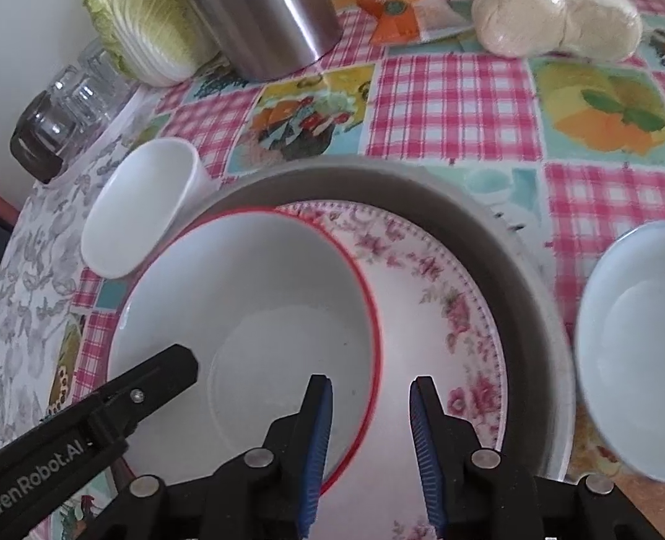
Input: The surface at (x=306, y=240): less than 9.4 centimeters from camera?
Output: no
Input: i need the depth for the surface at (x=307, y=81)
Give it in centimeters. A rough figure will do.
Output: 33
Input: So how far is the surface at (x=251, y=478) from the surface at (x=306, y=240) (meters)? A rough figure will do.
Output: 0.08
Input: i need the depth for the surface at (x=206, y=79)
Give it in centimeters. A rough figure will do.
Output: 41
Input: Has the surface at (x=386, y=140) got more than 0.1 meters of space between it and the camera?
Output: yes
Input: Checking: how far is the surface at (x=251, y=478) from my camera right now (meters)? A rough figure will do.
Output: 0.07
